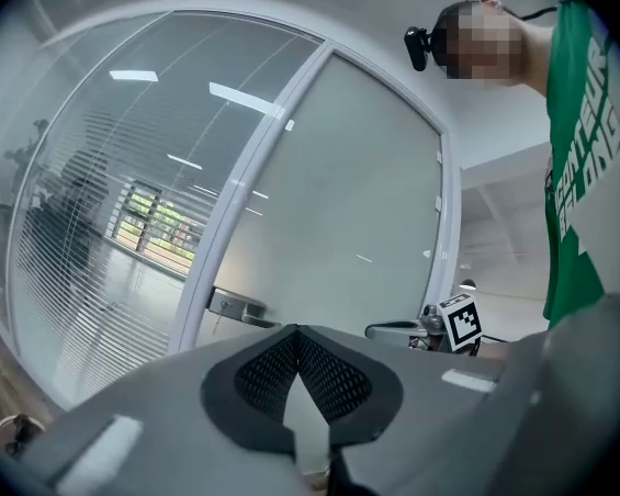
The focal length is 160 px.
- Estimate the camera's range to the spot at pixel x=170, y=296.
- Roughly 0.372 m.
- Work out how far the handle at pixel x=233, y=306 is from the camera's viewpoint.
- The handle at pixel x=233, y=306 sits about 0.445 m away.
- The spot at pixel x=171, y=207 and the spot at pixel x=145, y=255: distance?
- roughly 0.160 m
